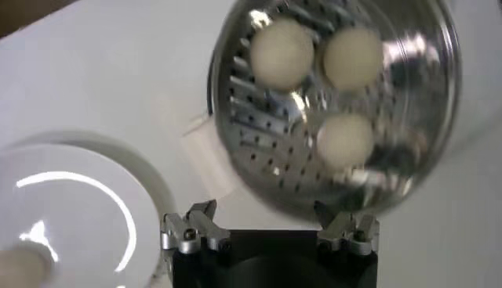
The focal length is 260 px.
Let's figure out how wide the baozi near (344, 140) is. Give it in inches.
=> 2.9 inches
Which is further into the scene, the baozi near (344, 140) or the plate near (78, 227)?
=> the plate
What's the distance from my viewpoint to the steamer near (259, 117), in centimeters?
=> 32.9 centimeters
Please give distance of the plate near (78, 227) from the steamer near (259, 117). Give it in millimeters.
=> 366 millimeters
